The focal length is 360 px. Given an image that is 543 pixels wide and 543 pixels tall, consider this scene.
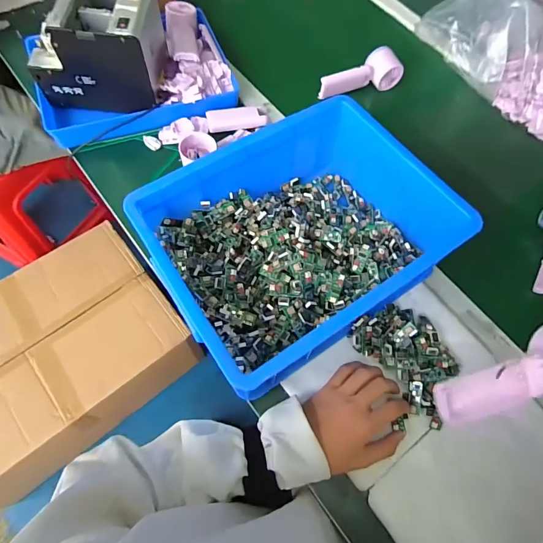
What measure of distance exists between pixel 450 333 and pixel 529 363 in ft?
0.54

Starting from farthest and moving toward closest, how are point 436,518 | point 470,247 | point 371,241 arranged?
point 470,247, point 371,241, point 436,518

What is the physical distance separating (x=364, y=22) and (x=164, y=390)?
0.98m

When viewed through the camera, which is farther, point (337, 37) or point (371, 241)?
point (337, 37)

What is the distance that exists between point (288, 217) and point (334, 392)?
251mm

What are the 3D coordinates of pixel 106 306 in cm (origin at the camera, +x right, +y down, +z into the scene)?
(-40.3, 8.6, 87.6)

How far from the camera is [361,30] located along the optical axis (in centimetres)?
78.0

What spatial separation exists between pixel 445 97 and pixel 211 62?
490 mm

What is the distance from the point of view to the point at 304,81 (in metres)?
0.76

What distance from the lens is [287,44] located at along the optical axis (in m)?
0.79

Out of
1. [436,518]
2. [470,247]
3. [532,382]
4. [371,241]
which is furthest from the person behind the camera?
[470,247]

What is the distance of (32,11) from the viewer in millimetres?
698

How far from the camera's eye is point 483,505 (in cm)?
39.8

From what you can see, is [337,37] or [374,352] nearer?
[374,352]

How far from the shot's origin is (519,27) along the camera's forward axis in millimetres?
619

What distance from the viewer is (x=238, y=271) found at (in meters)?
0.44

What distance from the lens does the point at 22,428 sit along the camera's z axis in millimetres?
753

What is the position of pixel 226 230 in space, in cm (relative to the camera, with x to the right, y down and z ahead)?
(-6.1, -5.5, 48.0)

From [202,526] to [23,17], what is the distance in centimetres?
91.8

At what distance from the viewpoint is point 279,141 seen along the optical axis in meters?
0.49

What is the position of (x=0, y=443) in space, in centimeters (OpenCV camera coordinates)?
(-55.7, 35.4, 73.5)

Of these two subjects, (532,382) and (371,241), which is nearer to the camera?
(532,382)

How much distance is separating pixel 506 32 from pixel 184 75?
55.2 cm
